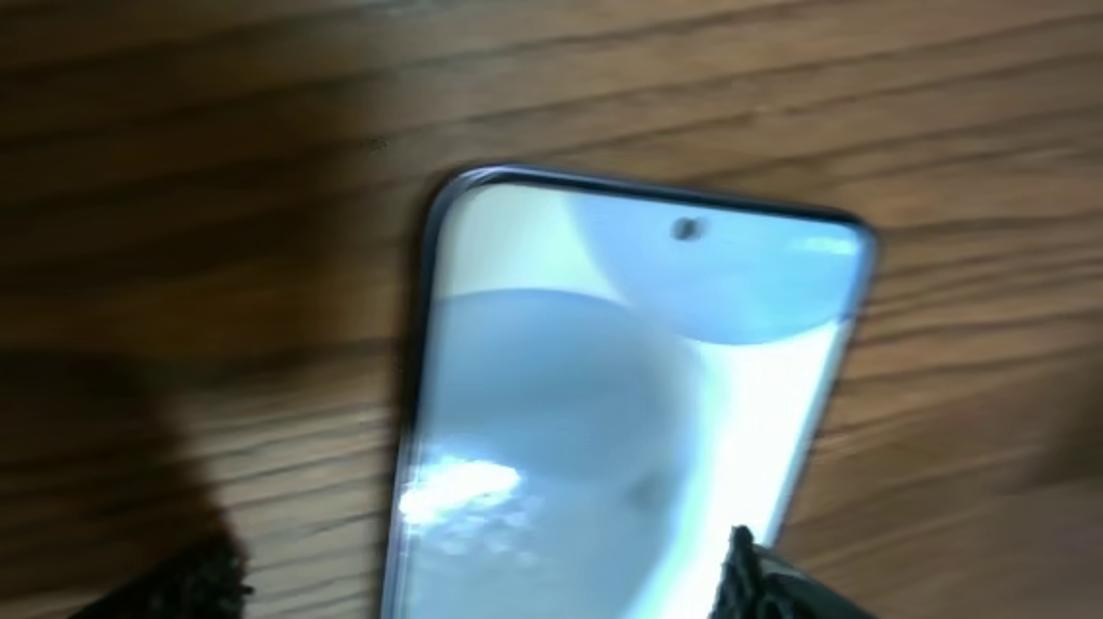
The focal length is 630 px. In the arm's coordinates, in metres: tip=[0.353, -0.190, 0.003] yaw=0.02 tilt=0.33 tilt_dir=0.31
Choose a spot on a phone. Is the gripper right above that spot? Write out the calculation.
Phone: at (635, 312)
Going straight down, the gripper lands at: (464, 539)
Offset right in the image ≈ 0.026 m
Offset up in the image ≈ 0.037 m
Image right, in the arm's axes = (cos(yaw), sin(yaw)) = (cos(0.02), sin(0.02)) = (1.000, 0.020)
Image up, in the arm's axes = (-sin(yaw), cos(yaw)) = (-0.020, 1.000)
Move = offset right * image right + offset up * image up = 0.026 * (1.000, 0.020) + 0.037 * (-0.020, 1.000) = (0.025, 0.038) m
Goal = tip + move = (0.353, -0.190) + (0.025, 0.038) = (0.378, -0.152) m
Distance to move = sqrt(0.025^2 + 0.038^2) = 0.045 m
Lined up (within 0.02 m)? 0.045 >= 0.02, so no
